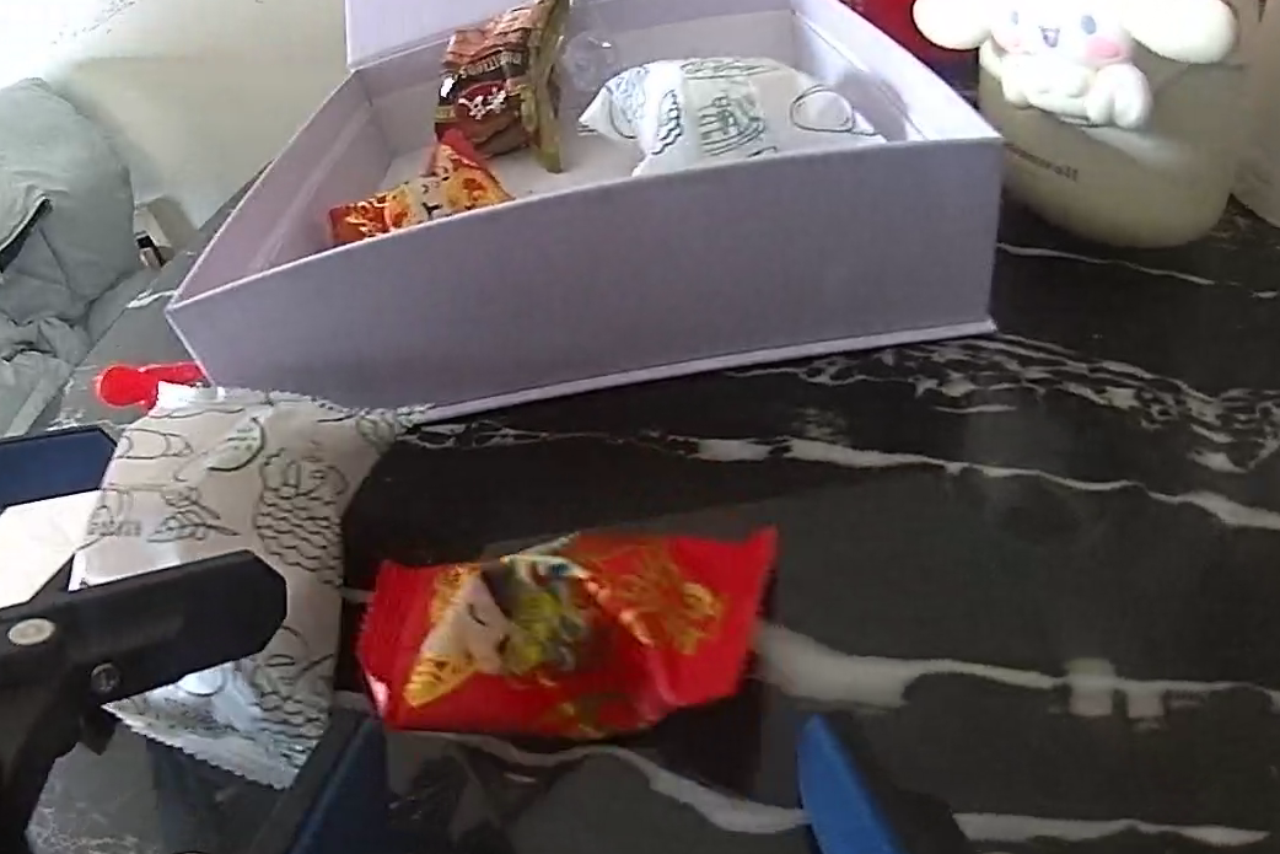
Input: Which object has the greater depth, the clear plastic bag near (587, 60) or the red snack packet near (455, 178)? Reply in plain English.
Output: Looking at the clear plastic bag near (587, 60) and the red snack packet near (455, 178), the one further back is the clear plastic bag.
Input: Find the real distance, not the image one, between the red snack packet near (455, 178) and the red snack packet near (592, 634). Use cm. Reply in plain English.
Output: The real-world distance between the red snack packet near (455, 178) and the red snack packet near (592, 634) is approximately 19.5 cm.
